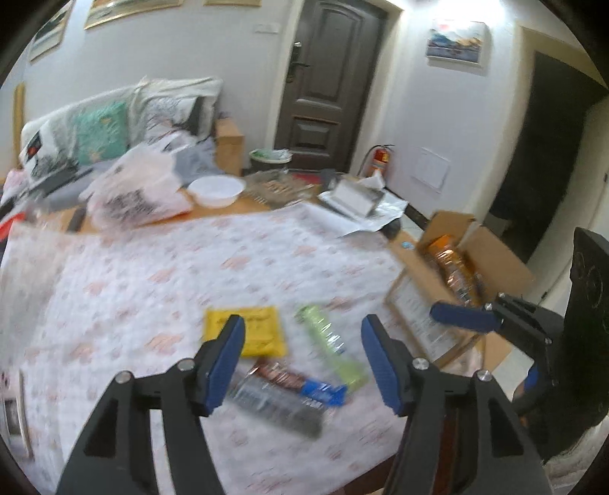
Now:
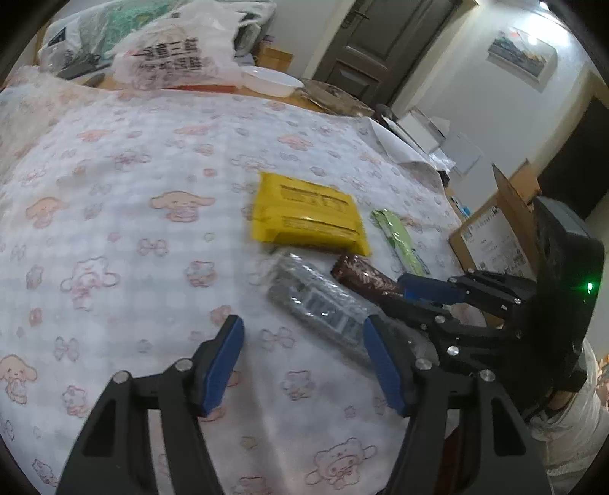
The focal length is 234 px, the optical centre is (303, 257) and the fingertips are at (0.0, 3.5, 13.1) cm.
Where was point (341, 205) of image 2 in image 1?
[262, 321]
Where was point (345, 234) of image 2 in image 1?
[263, 345]
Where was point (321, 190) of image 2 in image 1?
[248, 313]
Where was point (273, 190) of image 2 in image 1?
[214, 325]
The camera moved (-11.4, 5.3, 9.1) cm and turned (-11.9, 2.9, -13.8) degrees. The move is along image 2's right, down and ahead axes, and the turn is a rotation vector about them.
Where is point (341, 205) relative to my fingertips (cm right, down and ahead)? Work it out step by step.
Match in image 1: (262, 321)
Lens distortion: small
Corrected for the turn = (262, 321) rotated by (11.9, -2.9, 13.8) degrees = (243, 259)
Shift in x = 243 - 341 = -98 px
Pixels from centre = 243 - 303 = -60 px
Depth = (focal length · move right - pixels from centre · move ahead) / shift = (234 · (-11.4) - (-60) · 9.1) / (-98) = (-2667.6 - (-546)) / (-98) = -2121.6 / (-98) = 21.6 cm
Right of the camera ≈ 3.6 cm
Down from the camera ≈ -5.0 cm
Offset = (right, down, depth) - fingertips = (3.6, -5.0, 21.6) - (0.0, 3.5, 13.1) = (3.6, -8.5, 8.5) cm
Would the fingertips close on that exact spot? no
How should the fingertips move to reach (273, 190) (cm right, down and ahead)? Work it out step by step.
Match in image 1: (214, 325)
Lens distortion: too large to triangulate
Depth by eye ≈ 18.2 cm
Right of the camera ≈ -2.4 cm
Down from the camera ≈ -5.4 cm
Offset = (right, down, depth) - fingertips = (-2.4, -5.4, 18.2) - (0.0, 3.5, 13.1) = (-2.4, -8.9, 5.1) cm
Would the fingertips close on that exact spot? no
